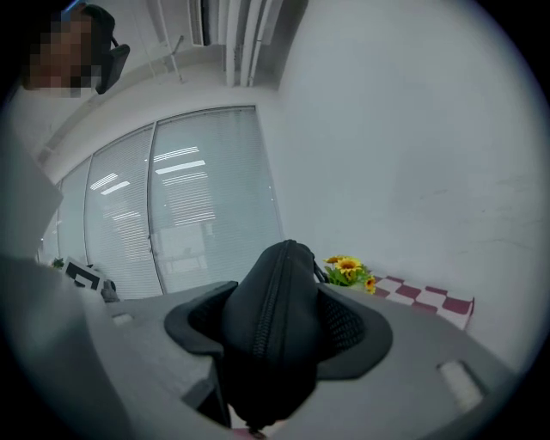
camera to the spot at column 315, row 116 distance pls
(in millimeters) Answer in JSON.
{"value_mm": 715}

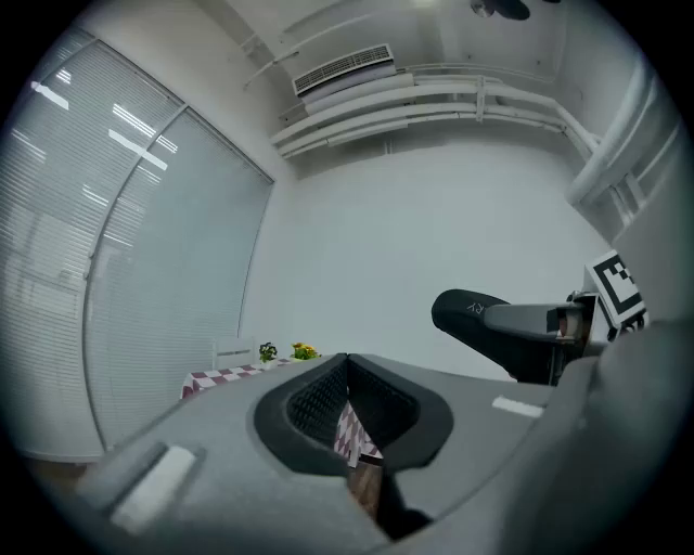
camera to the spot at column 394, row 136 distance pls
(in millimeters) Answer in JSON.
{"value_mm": 1450}

